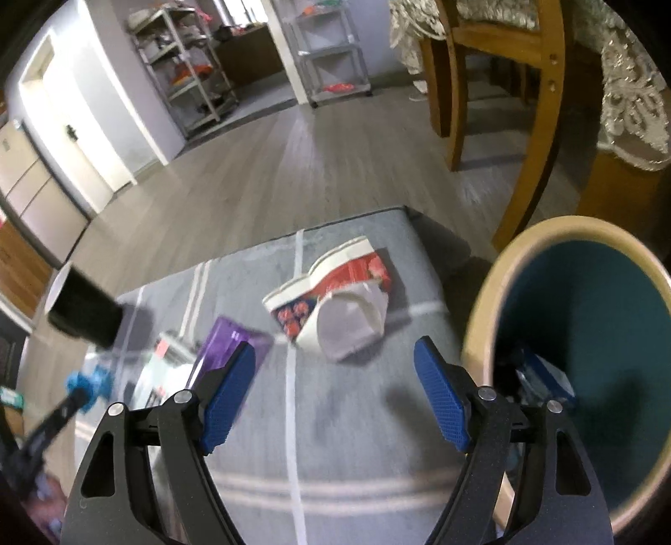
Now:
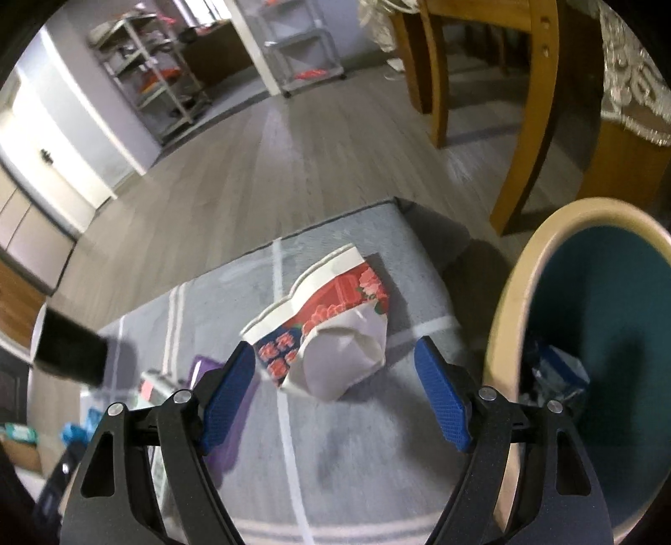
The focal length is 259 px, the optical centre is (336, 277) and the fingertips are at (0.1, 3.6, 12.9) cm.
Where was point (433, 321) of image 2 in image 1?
[426, 304]
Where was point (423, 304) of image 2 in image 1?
[419, 290]
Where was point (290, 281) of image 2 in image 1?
[310, 263]
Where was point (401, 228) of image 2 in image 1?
[407, 231]
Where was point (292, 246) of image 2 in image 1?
[313, 236]
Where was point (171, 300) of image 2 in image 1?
[196, 273]
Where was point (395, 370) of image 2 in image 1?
[391, 342]
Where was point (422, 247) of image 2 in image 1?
[424, 247]
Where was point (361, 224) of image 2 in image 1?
[374, 223]
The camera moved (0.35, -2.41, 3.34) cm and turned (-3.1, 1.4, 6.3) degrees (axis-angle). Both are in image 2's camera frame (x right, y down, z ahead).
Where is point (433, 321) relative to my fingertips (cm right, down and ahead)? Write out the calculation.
Same point in image 1: (426, 304)
Lens distortion: small
With the camera's turn undone = (426, 304) rotated by (3.1, -1.4, -6.3) degrees = (420, 280)
Disparity in y = 280 - 321 = -41 px
Pixels from centre = 280 - 277 = 3 px
Depth = (focal length · move down - pixels from centre · move ahead) / disparity = (259 · (-2.41) - 3 · 3.34) / (-41) = (-624.19 - 10.02) / (-41) = -634.21 / (-41) = 15.5 cm
Right of the camera ≈ 6.1 cm
Down from the camera ≈ 2.8 cm
Offset = (right, down, depth) - fingertips = (6.1, 2.8, 15.5) - (0.1, 3.6, 12.9) = (6.0, -0.8, 2.6) cm
Between the fingers? no
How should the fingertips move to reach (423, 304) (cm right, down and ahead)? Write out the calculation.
Same point in image 1: (419, 290)
Lens distortion: small
With the camera's turn undone = (419, 290) rotated by (3.1, -1.4, -6.3) degrees = (412, 267)
Disparity in y = 267 - 304 = -37 px
Pixels from centre = 267 - 277 = -10 px
Depth = (focal length · move down - pixels from centre · move ahead) / disparity = (259 · (-2.41) - (-10) · 3.34) / (-37) = (-624.19 - (-33.4)) / (-37) = -590.79 / (-37) = 16.0 cm
Right of the camera ≈ 5.6 cm
Down from the camera ≈ 1.8 cm
Offset = (right, down, depth) - fingertips = (5.6, 1.8, 16.0) - (0.1, 3.6, 12.9) = (5.5, -1.8, 3.1) cm
Between the fingers? no
